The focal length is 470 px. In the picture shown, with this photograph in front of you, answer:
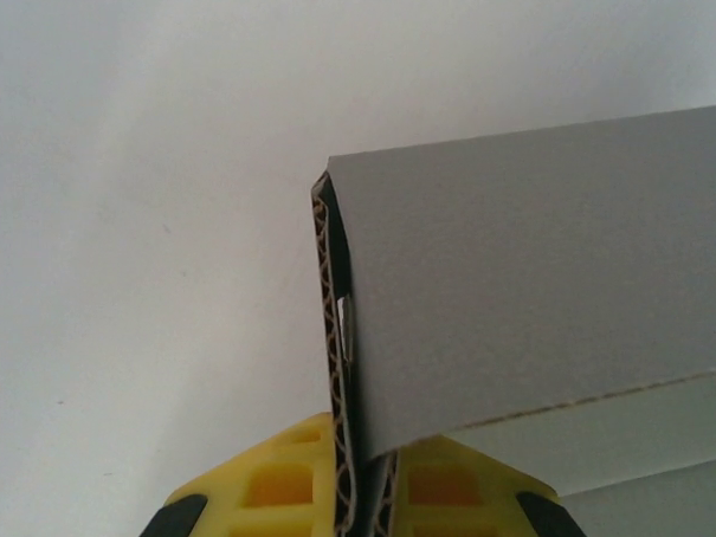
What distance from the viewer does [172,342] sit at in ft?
0.640

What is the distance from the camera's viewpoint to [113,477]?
0.214m

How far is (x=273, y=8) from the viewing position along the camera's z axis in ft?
0.533

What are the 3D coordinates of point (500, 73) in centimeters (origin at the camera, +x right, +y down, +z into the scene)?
(4.9, -6.8, 16.0)

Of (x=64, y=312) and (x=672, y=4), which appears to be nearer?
(x=672, y=4)

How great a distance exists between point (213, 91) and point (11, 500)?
216 mm

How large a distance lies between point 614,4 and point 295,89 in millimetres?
112

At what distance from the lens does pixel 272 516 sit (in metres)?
0.059

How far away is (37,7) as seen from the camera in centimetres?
17.0

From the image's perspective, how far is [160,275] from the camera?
0.189 meters

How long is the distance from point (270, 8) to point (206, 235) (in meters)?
0.087

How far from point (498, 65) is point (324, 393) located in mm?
142

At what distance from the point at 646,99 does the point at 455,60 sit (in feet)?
0.220

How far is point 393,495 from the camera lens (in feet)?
0.206

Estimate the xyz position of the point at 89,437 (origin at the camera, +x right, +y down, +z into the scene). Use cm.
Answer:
(-12.2, 7.7, 21.0)

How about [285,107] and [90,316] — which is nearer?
[285,107]

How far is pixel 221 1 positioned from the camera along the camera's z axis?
0.536 ft

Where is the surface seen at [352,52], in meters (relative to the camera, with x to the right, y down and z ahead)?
(-0.002, -0.076, 0.163)

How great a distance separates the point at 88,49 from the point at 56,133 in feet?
0.114

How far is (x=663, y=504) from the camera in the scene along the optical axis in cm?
18.9

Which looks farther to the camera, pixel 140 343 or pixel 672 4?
pixel 140 343
